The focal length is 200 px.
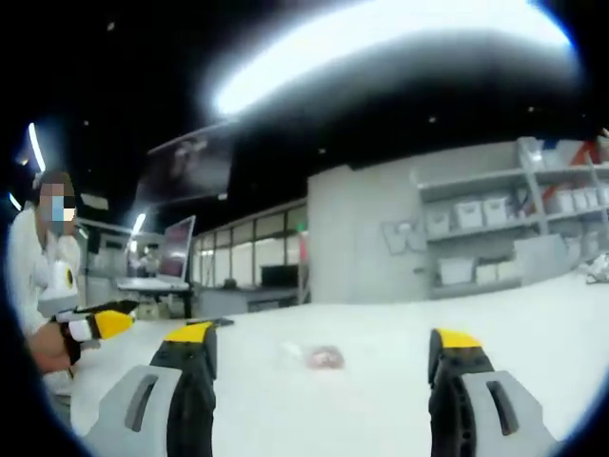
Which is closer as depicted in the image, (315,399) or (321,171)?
(315,399)

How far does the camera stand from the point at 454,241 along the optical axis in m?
2.18

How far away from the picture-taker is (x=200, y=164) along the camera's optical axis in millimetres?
646

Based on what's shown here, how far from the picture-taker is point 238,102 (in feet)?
4.66

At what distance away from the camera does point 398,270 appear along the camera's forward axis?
254.8cm

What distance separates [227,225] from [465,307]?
526.3cm

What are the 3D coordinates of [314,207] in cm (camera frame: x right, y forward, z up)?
(-5.0, 318.7, 48.0)

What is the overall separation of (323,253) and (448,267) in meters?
1.74

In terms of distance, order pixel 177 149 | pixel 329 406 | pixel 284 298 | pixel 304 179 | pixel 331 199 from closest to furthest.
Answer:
pixel 329 406 → pixel 177 149 → pixel 284 298 → pixel 331 199 → pixel 304 179

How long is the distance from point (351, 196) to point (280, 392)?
2904 millimetres

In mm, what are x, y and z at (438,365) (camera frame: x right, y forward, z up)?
(55, 67, -58)

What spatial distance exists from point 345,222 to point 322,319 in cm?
225.9

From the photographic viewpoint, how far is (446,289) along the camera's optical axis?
175.2 centimetres

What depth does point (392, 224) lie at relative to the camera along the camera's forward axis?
106.18 inches

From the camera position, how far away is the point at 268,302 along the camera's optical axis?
246.6 centimetres

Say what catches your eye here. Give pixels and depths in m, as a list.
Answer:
- bag [320,357]: 0.317 m

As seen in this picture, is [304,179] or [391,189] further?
[304,179]

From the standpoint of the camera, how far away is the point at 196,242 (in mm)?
5090
